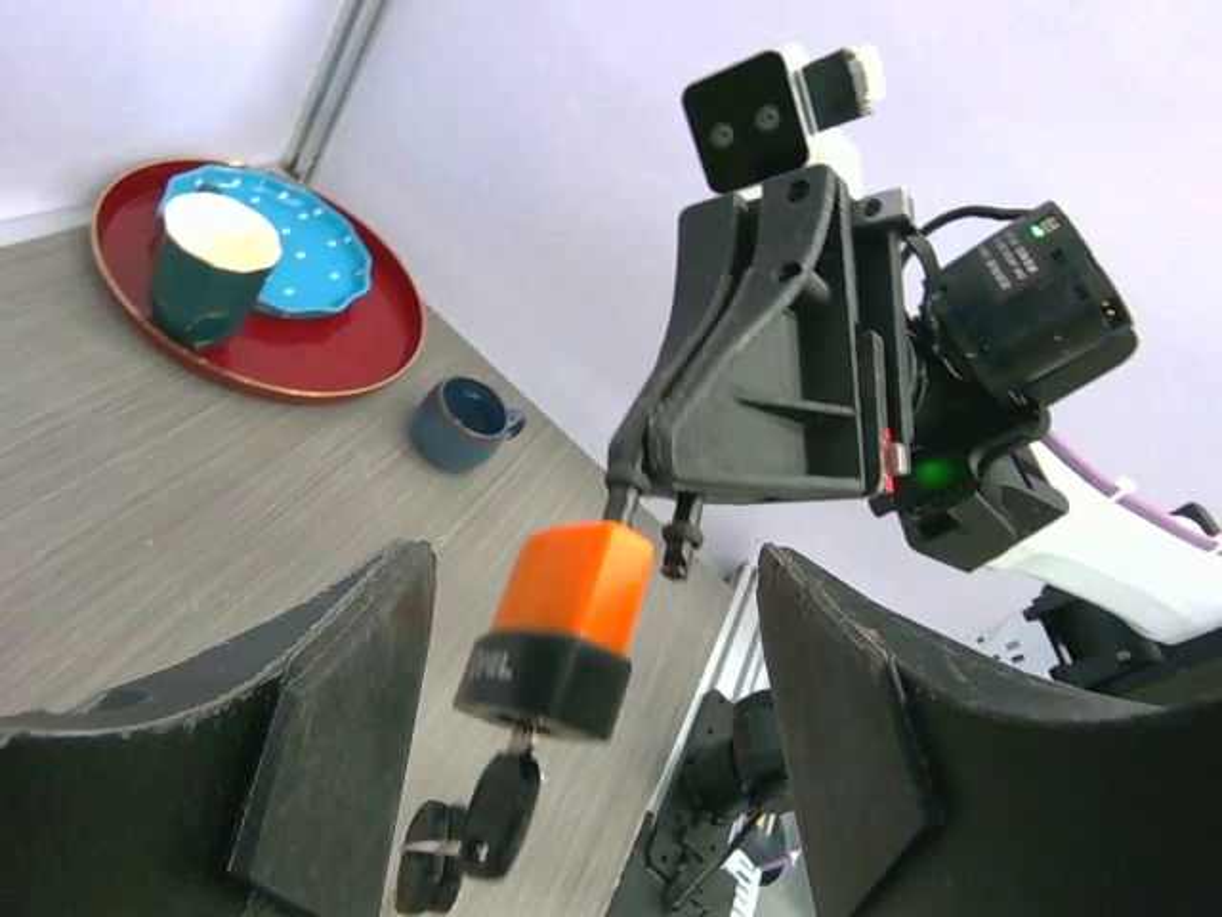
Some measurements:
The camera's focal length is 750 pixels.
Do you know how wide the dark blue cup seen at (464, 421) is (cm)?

Roughly 9.4 cm

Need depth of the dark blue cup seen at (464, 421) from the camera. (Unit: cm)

Roughly 75.1 cm

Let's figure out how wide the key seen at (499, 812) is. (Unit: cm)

Roughly 1.2 cm

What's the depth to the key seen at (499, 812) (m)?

Roughly 0.143 m

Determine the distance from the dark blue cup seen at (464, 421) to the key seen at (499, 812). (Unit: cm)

Roughly 63.0 cm

